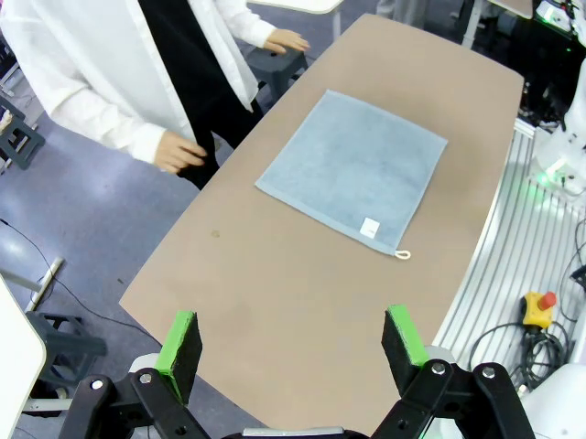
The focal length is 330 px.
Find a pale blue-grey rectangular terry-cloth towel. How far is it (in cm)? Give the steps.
Pixel: (354, 168)
Opposite edges: (293, 137), (421, 199)
Apparent size = sqrt((421 - 293)^2 + (199 - 137)^2) = 142 px
Physical size ≈ 33.4 cm
Depth = focal length * physical size / apparent size = 330 * 33.4 / 142 = 77.6 cm
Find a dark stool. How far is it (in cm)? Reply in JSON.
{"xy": [68, 366], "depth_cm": 146.3}
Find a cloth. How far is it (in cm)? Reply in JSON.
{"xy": [88, 55], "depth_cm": 54.4}
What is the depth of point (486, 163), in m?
0.707
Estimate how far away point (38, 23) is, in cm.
42.8
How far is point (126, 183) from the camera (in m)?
1.918
